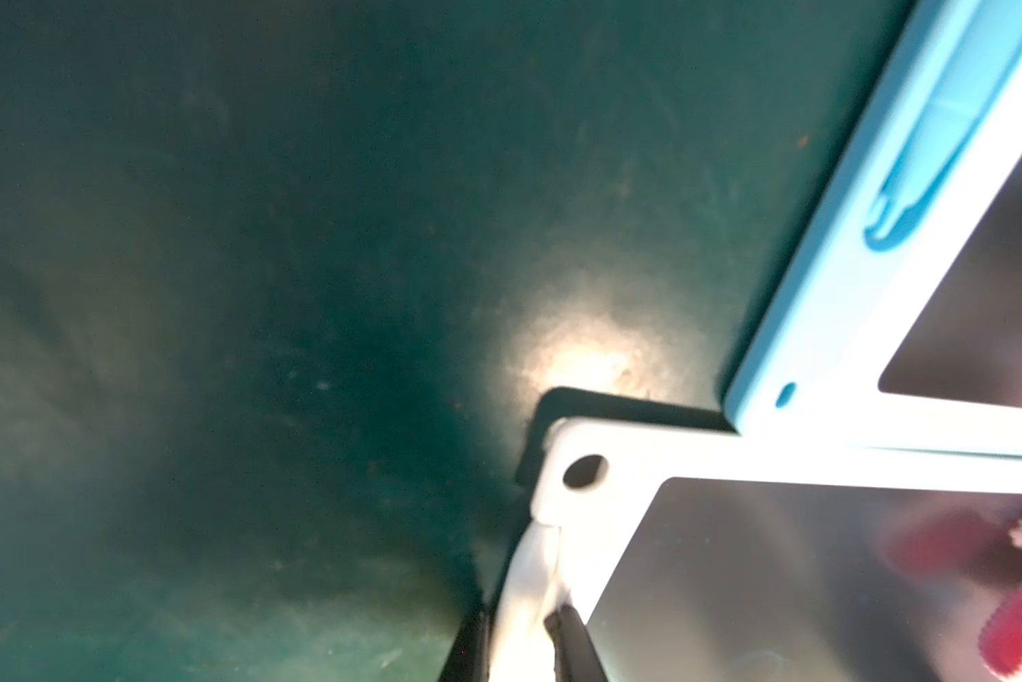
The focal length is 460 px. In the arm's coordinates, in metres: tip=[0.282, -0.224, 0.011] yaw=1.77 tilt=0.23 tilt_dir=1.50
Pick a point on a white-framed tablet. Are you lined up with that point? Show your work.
White-framed tablet: pixel (951, 330)
Spot straight below the gripper: (526, 583)
Error right in the picture: about 0.076 m
Error up in the picture: about 0.049 m
Picture right, in the arm's axes = (cos(yaw), sin(yaw)) = (cos(1.77), sin(1.77)) = (-0.198, 0.980)
Picture up, in the arm's axes = (-sin(yaw), cos(yaw)) = (-0.980, -0.198)
Move = error right * picture right + error up * picture up = 0.076 * (-0.198, 0.980) + 0.049 * (-0.980, -0.198) = (-0.063, 0.065) m
New position = tip + move = (0.282, -0.224) + (-0.063, 0.065) = (0.219, -0.159) m
Length of the move = sqrt((-0.063)^2 + 0.065^2) = 0.091 m
Lined up (within 0.02 m)? 0.091 >= 0.02, so no
